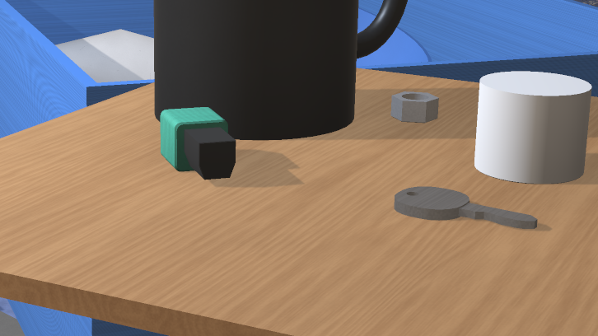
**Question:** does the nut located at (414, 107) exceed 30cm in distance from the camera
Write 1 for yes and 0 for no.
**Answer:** 1

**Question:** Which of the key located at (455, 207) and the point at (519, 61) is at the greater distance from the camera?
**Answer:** point at (519, 61)

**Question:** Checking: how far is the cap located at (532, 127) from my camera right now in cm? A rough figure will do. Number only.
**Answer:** 43

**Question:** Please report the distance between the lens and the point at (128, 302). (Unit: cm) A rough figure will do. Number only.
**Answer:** 33

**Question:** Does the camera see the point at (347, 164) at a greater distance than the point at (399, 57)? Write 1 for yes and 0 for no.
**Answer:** 0

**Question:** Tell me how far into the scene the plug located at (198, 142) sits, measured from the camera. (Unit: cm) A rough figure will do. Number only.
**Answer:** 42

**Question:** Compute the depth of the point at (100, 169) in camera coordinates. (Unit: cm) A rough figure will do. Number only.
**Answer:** 44

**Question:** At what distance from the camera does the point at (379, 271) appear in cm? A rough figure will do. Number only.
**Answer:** 35

